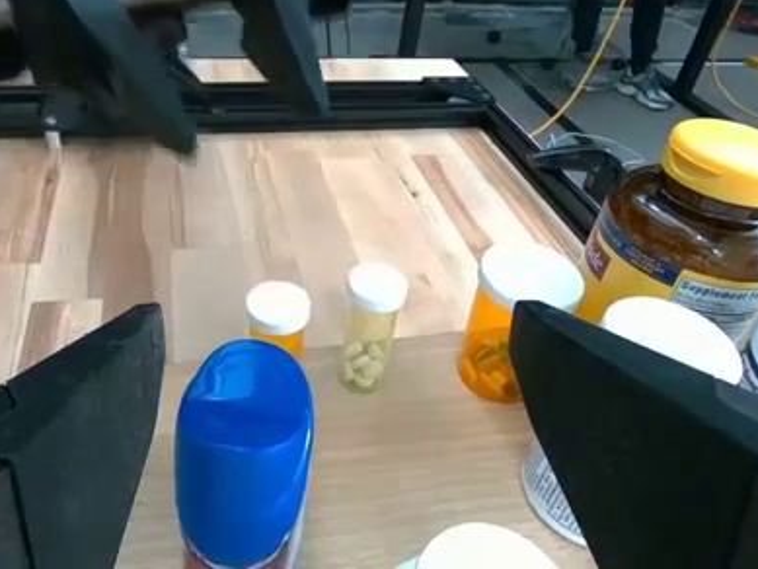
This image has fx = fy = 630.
Input: Camera view: the blue-capped bottle left or right of the gripper? Tell me briefly.
Output: Pretty sure it's left.
Input: Camera distance of the blue-capped bottle? Tell me briefly.
Output: Approximately 18.2 cm.
Input: How far above or below the gripper's pointing line does the blue-capped bottle sit in the in-hand camera? Tell me briefly.
Output: Looks like 5.9 cm down.
